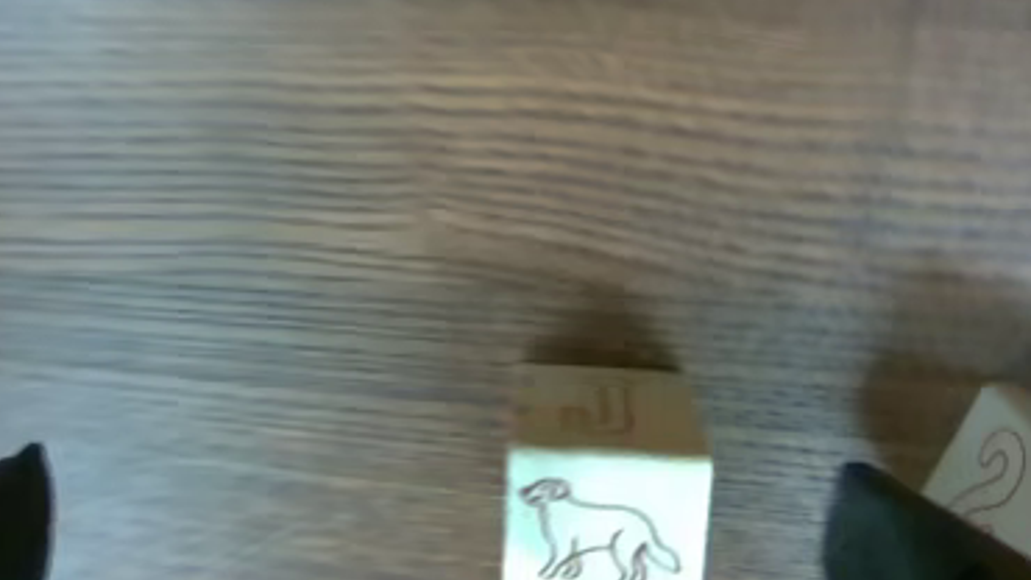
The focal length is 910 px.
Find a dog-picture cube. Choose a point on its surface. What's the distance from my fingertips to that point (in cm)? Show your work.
Where the fingertips would meet: pixel (435, 505), depth ≈ 9.5 cm
Dog-picture cube: pixel (606, 494), depth ≈ 13.4 cm
Forward = object depth - fingertip depth = 13.4 - 9.5 = 3.9 cm
Right of the fingertips ≈ 2.5 cm
Down from the fingertips ≈ 1.3 cm
Straight-line distance = √(forward² + right² + down²) = √(3.9² + 2.5² + 1.3²) = 4.8 cm
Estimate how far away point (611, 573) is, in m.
0.137
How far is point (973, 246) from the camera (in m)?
0.147
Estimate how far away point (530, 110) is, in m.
0.152
